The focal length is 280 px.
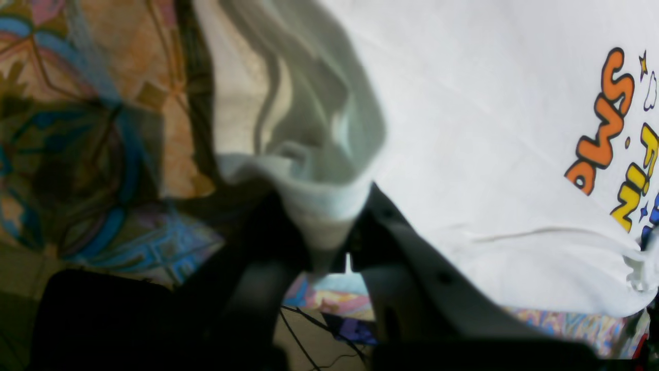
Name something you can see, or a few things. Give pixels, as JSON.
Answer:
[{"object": "T-shirt", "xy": [463, 129]}]

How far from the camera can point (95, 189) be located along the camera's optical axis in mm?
96

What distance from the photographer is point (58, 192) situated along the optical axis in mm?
92

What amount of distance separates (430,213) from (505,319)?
0.339ft

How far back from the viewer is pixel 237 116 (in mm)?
100

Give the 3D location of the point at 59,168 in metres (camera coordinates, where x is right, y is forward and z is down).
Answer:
(-0.091, 0.091, -0.007)

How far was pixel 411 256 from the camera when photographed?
70 mm

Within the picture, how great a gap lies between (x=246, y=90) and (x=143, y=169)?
47mm

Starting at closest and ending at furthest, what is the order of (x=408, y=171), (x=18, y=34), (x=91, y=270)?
(x=18, y=34) → (x=91, y=270) → (x=408, y=171)

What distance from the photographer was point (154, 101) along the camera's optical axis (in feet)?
0.317

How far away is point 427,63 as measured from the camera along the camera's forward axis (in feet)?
0.426

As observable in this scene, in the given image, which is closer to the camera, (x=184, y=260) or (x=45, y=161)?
(x=45, y=161)

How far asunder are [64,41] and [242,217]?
0.079m

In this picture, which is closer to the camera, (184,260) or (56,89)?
(56,89)

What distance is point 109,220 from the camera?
0.328 ft

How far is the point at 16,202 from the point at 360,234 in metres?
0.113

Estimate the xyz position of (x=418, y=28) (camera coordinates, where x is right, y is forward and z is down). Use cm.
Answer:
(3.7, 12.3, -7.0)

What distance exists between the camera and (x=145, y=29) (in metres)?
0.091
